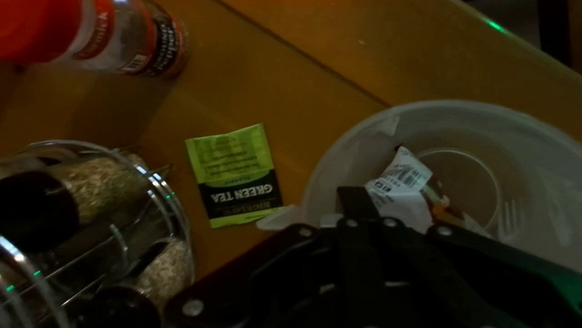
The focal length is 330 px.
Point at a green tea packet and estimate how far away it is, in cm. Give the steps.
Location: (231, 161)
Edges: (224, 134), (247, 222)
Size in pixels = √((247 - 224)² + (222 - 134)²) = 91 px
Physical size ≈ 7.4 cm
Depth = focal length · physical size / size in pixels = 330 · 7.4 / 91 = 26.8 cm
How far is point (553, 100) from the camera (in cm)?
23.3
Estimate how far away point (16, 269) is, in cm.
15.2
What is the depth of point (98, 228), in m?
0.243
